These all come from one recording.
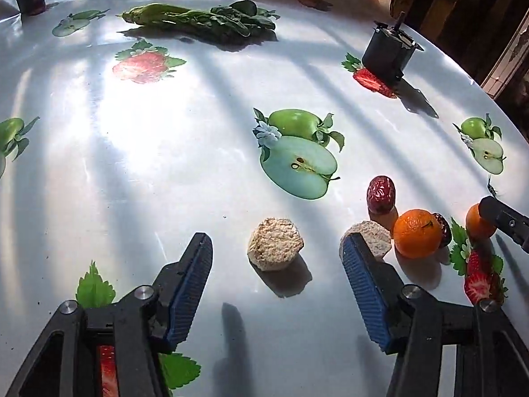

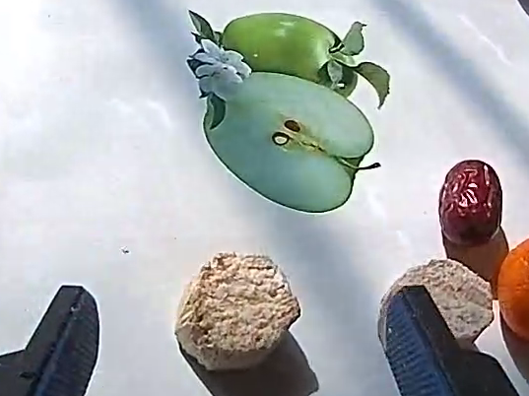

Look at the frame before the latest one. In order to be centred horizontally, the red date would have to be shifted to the left.
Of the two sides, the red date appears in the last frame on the right.
